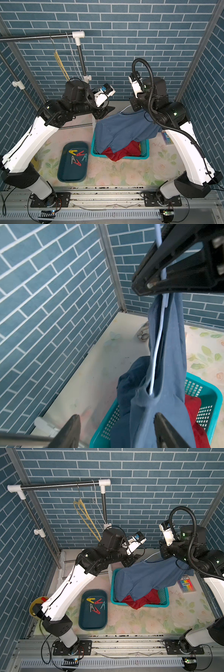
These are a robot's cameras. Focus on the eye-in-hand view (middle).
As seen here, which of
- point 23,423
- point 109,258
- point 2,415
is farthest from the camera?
point 109,258

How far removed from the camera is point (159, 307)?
0.139 meters

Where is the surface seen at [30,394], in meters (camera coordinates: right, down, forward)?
(-0.328, 0.222, 0.504)

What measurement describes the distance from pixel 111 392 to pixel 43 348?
33.0 centimetres

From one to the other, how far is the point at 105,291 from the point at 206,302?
516mm

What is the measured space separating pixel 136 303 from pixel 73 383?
0.556 m

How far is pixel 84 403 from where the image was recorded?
1.775 feet

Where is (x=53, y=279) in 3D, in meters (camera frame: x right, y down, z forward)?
(-0.220, -0.199, 0.497)

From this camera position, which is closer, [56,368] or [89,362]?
[56,368]

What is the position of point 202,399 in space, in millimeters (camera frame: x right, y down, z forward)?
(296, 194, 387)

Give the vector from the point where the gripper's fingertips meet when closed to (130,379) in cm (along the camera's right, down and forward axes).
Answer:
(6.1, 9.0, 34.6)

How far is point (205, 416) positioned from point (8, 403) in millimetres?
645

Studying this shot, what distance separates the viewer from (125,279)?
70.9 cm

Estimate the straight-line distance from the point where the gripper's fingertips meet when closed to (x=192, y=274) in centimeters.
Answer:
12.0

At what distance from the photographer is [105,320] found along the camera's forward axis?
0.812 meters

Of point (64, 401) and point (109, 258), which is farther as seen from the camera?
point (109, 258)

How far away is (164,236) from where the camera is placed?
0.097 meters

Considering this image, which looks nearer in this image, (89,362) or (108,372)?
(108,372)

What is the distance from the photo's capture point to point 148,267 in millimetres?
106

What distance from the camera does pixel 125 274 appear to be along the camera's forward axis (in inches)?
27.13

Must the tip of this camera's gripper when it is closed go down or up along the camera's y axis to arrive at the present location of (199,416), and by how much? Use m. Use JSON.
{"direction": "down", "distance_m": 0.178}

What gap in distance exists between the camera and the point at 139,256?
0.591m

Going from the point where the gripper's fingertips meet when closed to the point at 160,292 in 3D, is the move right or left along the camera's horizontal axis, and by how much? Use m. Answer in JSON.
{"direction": "right", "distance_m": 0.041}

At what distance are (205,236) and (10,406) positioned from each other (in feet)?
2.078

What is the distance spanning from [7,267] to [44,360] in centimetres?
31.7

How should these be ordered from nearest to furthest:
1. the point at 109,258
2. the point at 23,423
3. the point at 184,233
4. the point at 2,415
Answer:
1. the point at 184,233
2. the point at 2,415
3. the point at 23,423
4. the point at 109,258

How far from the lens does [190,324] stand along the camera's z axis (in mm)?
657
